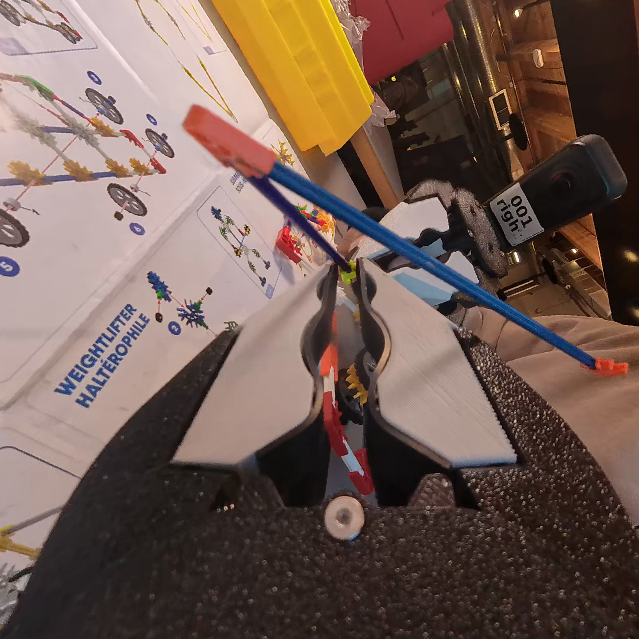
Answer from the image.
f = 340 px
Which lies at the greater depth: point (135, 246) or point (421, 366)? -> Point (135, 246).
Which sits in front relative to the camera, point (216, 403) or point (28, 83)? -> Point (216, 403).
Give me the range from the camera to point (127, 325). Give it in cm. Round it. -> 15 cm.
